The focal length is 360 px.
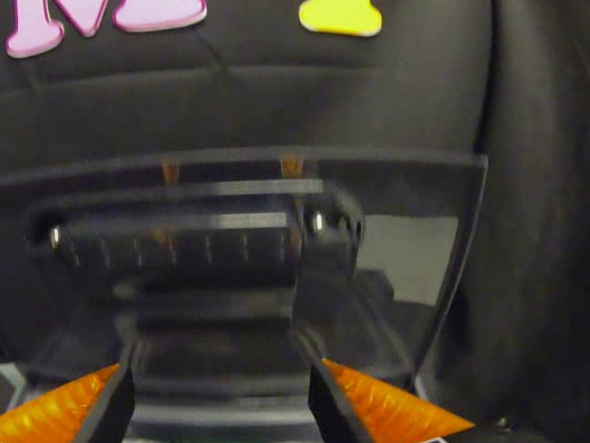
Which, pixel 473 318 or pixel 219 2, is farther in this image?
pixel 473 318

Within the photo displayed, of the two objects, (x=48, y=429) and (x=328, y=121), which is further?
(x=328, y=121)

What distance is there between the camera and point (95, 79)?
20.03 inches

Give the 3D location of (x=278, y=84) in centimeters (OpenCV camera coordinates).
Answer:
(-2.1, -28.4, 60.8)

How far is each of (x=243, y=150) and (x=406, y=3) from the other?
1.641 feet

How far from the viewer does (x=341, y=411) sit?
107 mm

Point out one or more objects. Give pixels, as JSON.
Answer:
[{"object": "lid", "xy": [213, 224]}]

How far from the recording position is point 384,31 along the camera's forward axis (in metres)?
0.600

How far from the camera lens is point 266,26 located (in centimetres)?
54.5

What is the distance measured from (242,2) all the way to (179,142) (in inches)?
12.62

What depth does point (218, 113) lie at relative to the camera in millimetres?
607

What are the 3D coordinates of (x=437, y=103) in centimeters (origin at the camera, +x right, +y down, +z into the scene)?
(32.7, -29.1, 70.9)

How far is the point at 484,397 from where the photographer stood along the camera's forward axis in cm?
68.6

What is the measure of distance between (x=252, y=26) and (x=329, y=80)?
0.183m

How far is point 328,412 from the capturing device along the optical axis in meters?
0.119

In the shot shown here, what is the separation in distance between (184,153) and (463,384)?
0.913 m

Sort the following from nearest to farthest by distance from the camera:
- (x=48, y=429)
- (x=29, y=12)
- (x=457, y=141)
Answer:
(x=48, y=429) < (x=29, y=12) < (x=457, y=141)

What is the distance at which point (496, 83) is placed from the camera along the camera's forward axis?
0.674m
